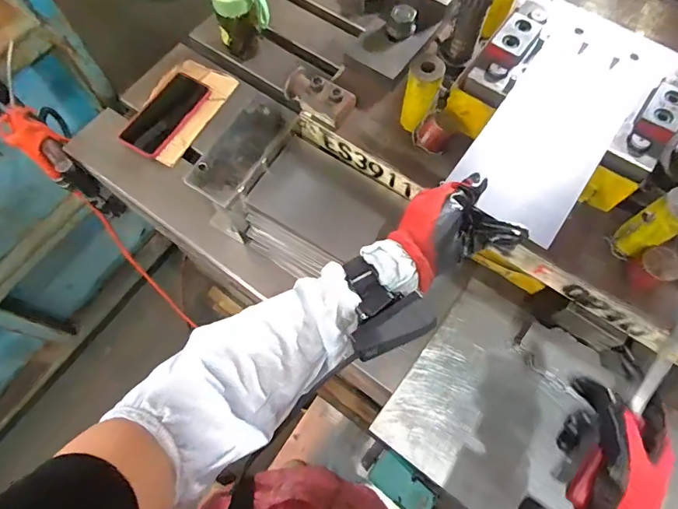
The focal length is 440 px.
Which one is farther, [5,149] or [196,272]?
[196,272]

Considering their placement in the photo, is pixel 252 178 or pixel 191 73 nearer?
pixel 252 178

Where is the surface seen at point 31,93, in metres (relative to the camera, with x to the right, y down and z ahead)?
(-0.628, -0.329, 0.890)

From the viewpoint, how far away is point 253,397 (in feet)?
1.14

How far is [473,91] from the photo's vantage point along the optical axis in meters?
0.51

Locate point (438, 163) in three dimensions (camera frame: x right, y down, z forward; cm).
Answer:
(13.2, -11.9, 57.5)

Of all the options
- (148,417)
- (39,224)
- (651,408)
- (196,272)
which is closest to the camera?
(148,417)

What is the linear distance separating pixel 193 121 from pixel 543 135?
55.0cm

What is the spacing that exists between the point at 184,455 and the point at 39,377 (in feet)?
5.09

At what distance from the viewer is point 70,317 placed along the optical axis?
1451mm

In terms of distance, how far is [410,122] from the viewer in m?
0.56

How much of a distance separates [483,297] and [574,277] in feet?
0.46

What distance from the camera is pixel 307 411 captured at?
135.1 cm

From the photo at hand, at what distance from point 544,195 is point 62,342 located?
1582 mm

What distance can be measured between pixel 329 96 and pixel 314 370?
351mm

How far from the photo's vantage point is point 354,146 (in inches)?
22.88

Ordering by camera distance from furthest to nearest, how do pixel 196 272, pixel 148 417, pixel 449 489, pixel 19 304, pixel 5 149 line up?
pixel 196 272
pixel 19 304
pixel 5 149
pixel 449 489
pixel 148 417

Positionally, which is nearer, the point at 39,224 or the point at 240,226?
the point at 240,226

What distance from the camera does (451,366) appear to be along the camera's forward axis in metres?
0.59

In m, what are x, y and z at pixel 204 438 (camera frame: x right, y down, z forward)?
(-0.092, 0.125, 0.297)

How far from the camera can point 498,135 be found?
474 mm

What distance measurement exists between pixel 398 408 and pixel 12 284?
1.08 m

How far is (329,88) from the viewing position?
21.91 inches
